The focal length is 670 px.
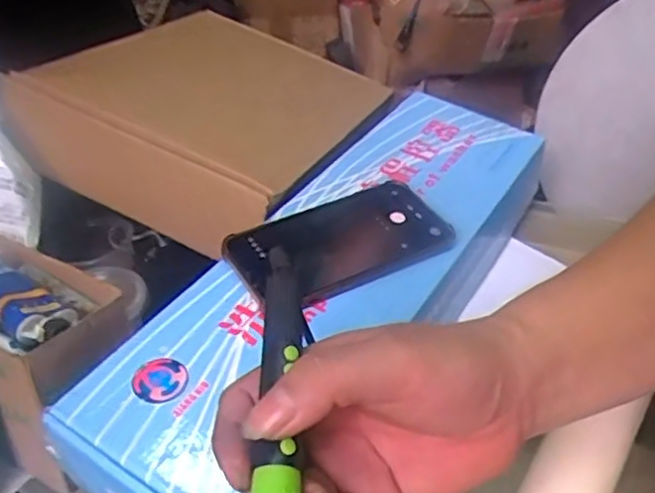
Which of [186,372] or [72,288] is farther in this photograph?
[72,288]

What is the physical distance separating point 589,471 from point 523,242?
306mm

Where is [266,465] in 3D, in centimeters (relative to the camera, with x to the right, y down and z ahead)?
(-2.3, 8.4, 25.5)

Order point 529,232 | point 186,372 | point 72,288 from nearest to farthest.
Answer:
point 186,372
point 72,288
point 529,232

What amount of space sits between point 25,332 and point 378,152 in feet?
1.129

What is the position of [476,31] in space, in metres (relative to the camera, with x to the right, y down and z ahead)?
(0.275, -0.396, 1.229)

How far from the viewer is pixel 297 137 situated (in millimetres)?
1045

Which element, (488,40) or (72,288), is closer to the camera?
(72,288)

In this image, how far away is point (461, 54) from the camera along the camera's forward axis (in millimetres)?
1236

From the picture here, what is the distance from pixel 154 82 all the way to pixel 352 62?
586 mm

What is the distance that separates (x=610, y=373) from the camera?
1.054ft

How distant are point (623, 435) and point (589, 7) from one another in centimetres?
107.4

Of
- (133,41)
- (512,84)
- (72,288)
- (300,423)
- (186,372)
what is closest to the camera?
(300,423)

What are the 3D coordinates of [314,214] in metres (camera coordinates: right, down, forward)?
(-0.010, -0.025, 0.516)

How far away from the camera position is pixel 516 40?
1.268 m

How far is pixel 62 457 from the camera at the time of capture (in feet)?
1.295

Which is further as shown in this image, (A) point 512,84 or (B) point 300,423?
(A) point 512,84

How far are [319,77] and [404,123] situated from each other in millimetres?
295

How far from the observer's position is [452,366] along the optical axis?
10.59 inches

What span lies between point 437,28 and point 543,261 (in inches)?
29.43

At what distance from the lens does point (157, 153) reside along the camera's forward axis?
1.835ft

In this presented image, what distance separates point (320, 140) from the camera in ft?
3.443

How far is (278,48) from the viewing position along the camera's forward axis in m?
0.895
